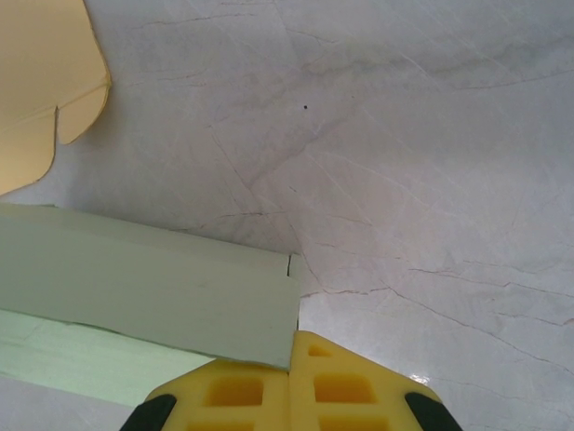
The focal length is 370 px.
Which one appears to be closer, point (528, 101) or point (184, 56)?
point (528, 101)

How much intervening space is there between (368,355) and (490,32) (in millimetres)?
182

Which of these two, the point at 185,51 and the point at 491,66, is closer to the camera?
the point at 491,66

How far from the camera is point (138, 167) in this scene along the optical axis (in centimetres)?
21.8

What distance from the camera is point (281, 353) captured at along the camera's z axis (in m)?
0.076

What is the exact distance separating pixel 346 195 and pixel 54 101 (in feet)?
0.613

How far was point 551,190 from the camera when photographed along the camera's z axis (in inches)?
7.32

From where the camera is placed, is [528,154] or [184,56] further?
[184,56]

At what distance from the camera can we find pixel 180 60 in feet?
0.684

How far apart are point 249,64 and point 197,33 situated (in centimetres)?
3.6

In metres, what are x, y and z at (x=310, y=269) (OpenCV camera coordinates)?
(0.013, 0.031, 0.208)

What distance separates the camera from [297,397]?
62 millimetres

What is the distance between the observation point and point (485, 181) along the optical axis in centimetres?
19.0

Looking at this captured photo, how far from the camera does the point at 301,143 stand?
0.202m

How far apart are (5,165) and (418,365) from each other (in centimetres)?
28.1

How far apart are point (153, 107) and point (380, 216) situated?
0.146 m

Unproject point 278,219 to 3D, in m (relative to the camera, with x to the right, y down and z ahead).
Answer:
(-0.005, 0.002, 0.208)

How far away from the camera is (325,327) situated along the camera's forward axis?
210 millimetres

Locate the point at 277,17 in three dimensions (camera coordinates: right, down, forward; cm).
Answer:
(-0.5, -10.8, 19.8)

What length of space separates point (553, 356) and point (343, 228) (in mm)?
129

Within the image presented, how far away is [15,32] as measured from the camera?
0.727ft
